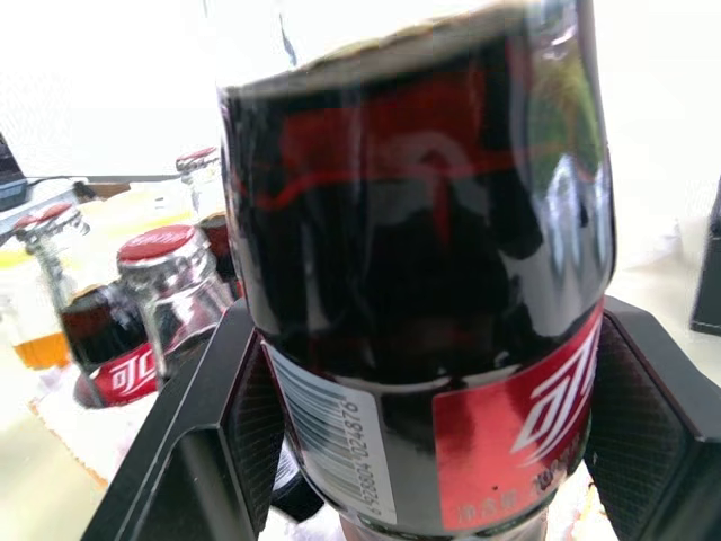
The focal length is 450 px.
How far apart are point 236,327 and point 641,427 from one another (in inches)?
2.42

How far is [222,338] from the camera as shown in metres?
0.068

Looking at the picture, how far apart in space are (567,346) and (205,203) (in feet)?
0.734

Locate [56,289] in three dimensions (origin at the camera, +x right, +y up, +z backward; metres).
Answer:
(-0.129, -0.009, -0.187)

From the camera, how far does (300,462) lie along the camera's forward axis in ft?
0.226

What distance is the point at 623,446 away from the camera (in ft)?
0.215

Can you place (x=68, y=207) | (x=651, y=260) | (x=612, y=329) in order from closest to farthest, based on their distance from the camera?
(x=612, y=329), (x=68, y=207), (x=651, y=260)

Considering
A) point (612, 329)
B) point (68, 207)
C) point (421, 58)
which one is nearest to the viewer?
point (421, 58)

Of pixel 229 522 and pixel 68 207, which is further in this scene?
pixel 68 207

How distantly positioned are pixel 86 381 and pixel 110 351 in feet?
0.072

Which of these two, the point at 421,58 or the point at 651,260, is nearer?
the point at 421,58

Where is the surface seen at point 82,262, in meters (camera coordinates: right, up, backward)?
(-0.117, 0.003, -0.186)

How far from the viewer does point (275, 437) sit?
0.234ft

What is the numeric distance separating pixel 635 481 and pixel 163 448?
6.6 centimetres

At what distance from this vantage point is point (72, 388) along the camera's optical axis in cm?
21.5

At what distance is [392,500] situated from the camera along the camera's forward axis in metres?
0.060

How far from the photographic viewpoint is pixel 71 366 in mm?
228

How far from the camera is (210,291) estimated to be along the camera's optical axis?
14.1 cm

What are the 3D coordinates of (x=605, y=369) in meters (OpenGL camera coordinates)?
(0.039, -0.016, -0.068)

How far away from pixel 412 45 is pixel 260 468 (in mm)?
61

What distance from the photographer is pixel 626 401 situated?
64 millimetres

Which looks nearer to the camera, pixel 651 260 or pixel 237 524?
pixel 237 524
